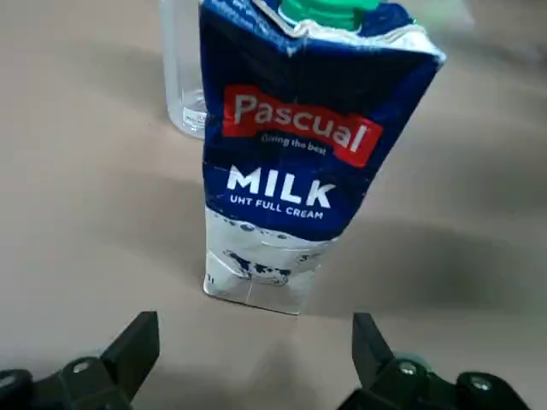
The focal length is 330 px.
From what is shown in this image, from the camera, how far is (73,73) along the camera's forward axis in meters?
0.362

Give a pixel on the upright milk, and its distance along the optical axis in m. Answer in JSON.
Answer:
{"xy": [301, 145], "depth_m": 0.129}

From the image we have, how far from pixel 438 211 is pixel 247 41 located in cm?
30.3

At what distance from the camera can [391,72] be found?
10.1 centimetres

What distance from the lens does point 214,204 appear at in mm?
158

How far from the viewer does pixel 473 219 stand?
0.342 metres

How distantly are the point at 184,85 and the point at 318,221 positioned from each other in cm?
20.7

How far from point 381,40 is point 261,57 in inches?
1.45

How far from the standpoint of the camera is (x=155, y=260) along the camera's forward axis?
253mm

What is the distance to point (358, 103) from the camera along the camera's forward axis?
0.112 meters

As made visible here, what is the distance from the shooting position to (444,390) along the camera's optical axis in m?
0.093

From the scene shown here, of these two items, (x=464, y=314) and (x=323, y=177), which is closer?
(x=323, y=177)

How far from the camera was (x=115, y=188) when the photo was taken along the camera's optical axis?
28.4cm

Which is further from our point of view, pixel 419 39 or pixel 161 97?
pixel 161 97

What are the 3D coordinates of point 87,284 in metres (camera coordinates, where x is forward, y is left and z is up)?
(0.233, 0.133, -0.053)

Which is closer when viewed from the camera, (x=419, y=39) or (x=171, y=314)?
(x=419, y=39)

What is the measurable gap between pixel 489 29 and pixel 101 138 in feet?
2.508

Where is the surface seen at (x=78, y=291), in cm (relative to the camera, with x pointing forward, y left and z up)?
(22.9, 13.7, -5.7)
